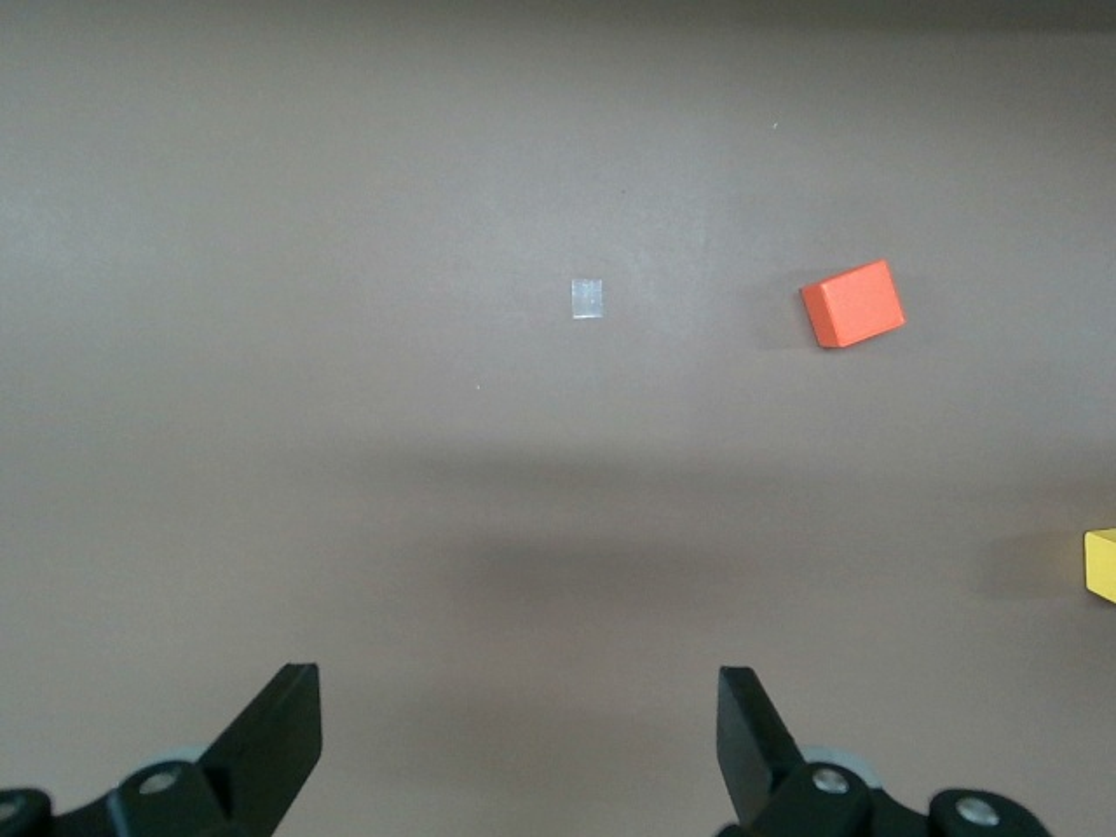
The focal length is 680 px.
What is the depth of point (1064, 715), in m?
0.559
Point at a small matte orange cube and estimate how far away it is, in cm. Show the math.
Location: (855, 306)
Opposite edges: (842, 273), (865, 338)
Size in pixels = sqrt((865 - 842)**2 + (338 - 273)**2) = 69 px
Physical size ~ 5.0 cm
Distance from the camera = focal length * physical size / size in pixels = 680 * 5.0 / 69 = 49.3 cm
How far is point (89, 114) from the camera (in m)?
0.540
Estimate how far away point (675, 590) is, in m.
0.563
